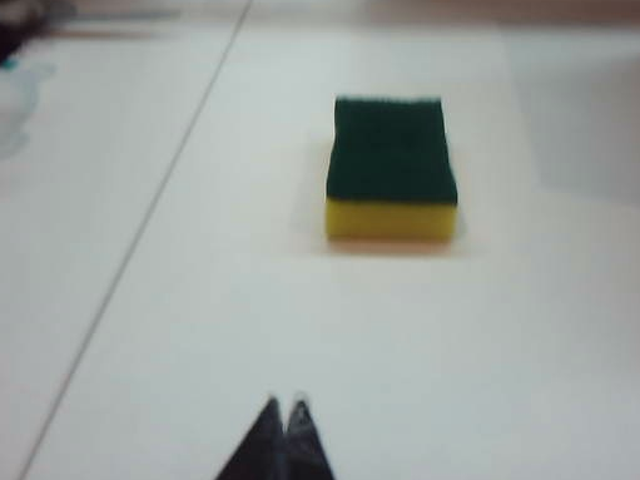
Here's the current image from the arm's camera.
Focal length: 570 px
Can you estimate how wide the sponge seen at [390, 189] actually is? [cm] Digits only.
6.7
